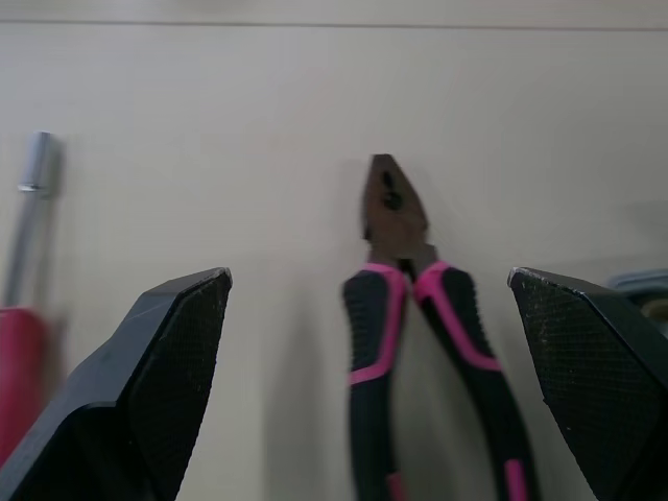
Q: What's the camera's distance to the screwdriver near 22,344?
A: 0.129 m.
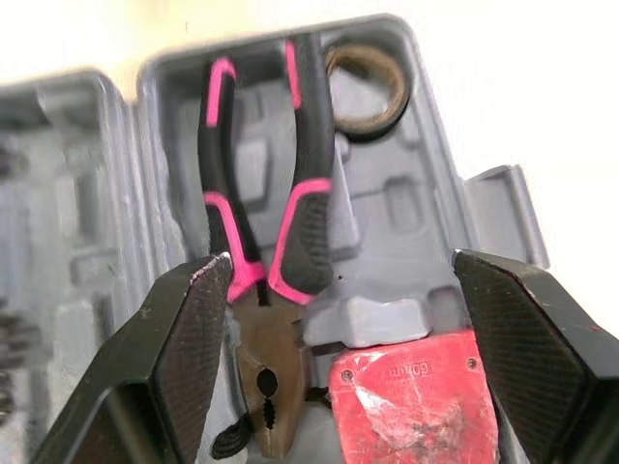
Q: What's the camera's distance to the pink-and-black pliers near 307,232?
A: 0.134 m.
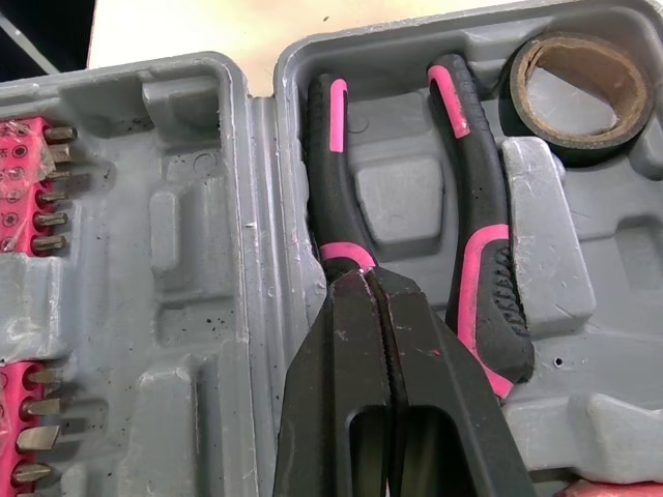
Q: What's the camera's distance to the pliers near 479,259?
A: 0.106 m.
